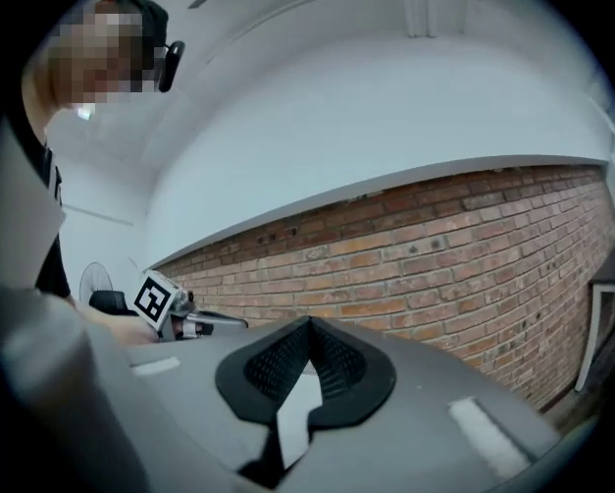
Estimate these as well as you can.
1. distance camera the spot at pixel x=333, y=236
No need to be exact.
Depth: 58 cm.
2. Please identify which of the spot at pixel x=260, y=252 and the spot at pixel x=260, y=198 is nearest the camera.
That would be the spot at pixel x=260, y=198.
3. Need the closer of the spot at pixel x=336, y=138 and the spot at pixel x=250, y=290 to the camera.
The spot at pixel x=336, y=138, by the look of it.
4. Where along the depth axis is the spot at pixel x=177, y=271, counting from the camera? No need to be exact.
Approximately 114 cm.
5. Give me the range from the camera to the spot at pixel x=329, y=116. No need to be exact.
The depth is 51 cm.
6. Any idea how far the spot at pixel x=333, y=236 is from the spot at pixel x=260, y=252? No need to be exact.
They're about 37 cm apart.
